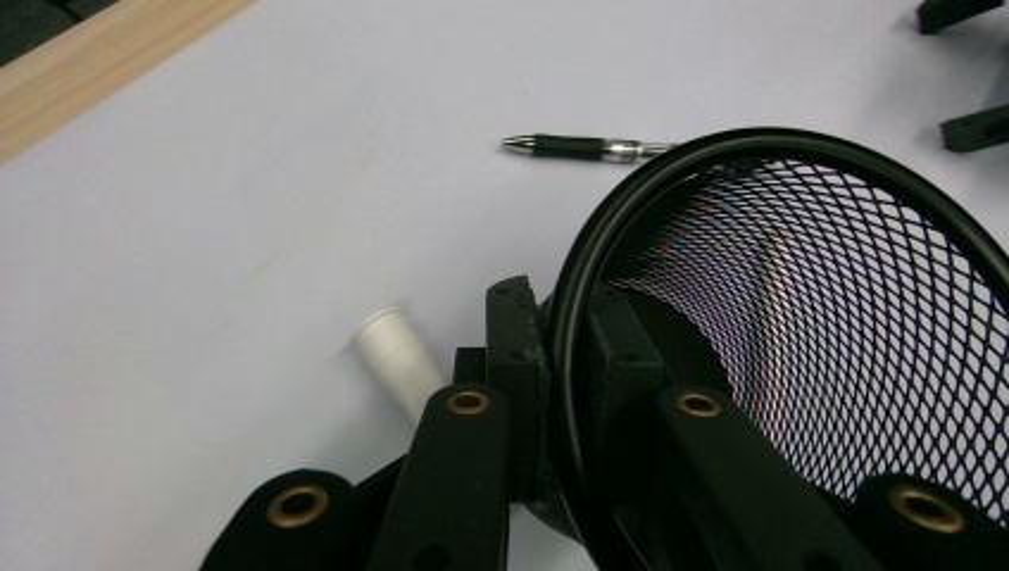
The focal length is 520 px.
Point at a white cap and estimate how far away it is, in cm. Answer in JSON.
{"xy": [386, 339], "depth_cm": 22.3}
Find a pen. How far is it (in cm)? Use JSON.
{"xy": [541, 146], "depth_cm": 27.8}
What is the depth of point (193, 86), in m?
0.298
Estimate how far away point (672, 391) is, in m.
0.076
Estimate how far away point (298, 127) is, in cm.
28.9
